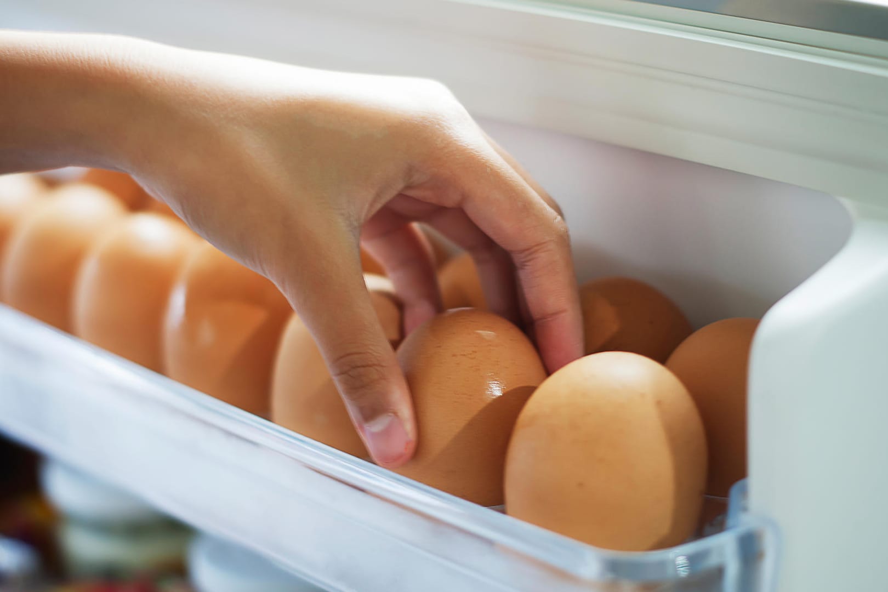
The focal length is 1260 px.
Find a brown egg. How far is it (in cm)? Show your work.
Pixel: (608, 454)
Endpoints: (512, 435), (704, 474)
Size in pixels = √((704 − 512)² + (474 − 435)²) = 196 px
Real size ≈ 4.4 cm
Distance from the camera = focal length × real size ÷ size in pixels = 1260 × 4.4 ÷ 196 = 28.3 cm
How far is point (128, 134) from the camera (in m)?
0.321
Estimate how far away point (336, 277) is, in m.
0.310
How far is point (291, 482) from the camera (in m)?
0.316
